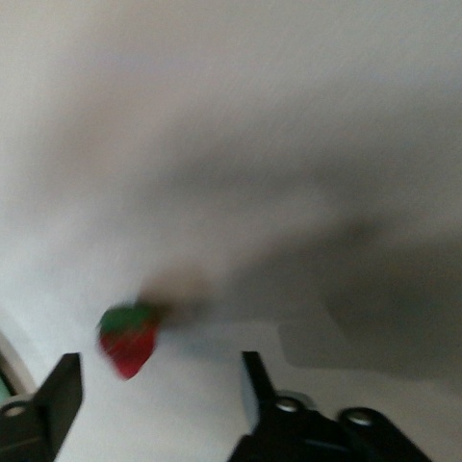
**To pick up the strawberry at (127,326), how wide is it across in mm? No need to be exact. Digits only.**
34

**i need the depth for the strawberry at (127,326)
Use mm. No need to be exact. Digits only.**
190

